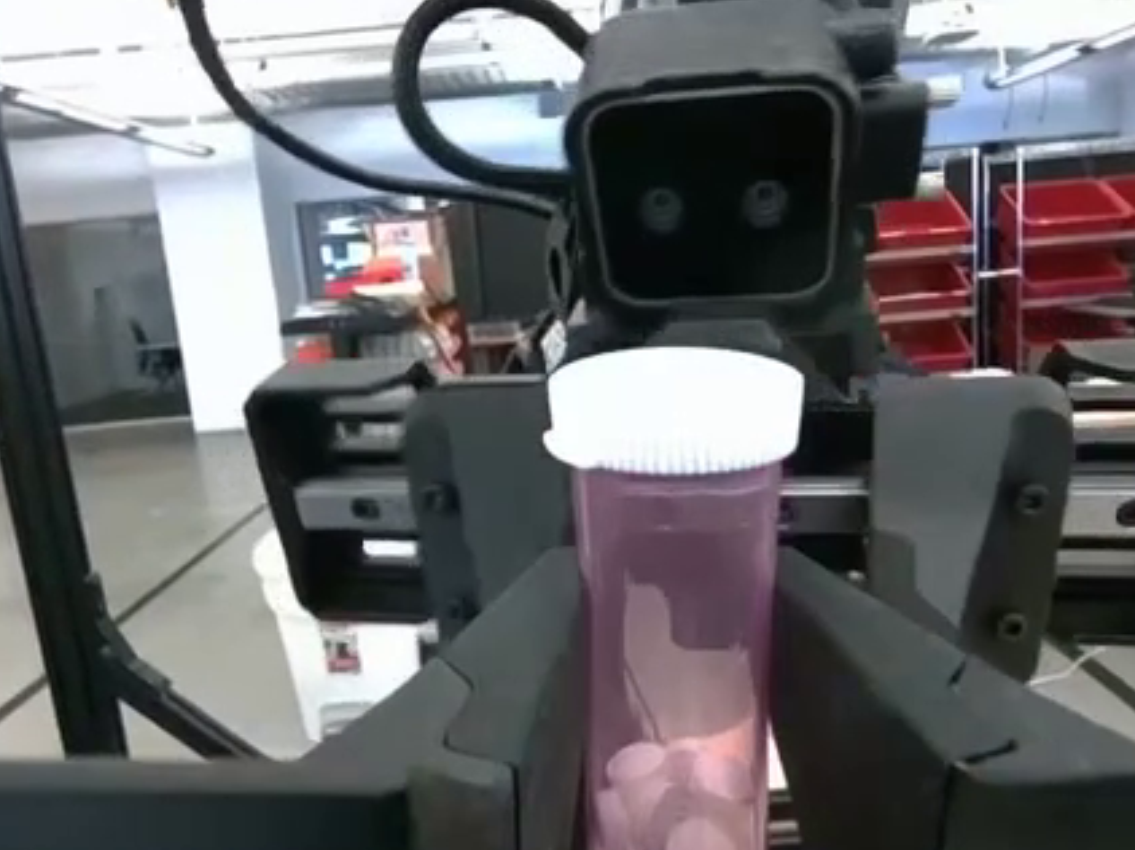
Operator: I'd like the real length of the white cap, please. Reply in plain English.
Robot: I'd put the white cap at 2.5 centimetres.
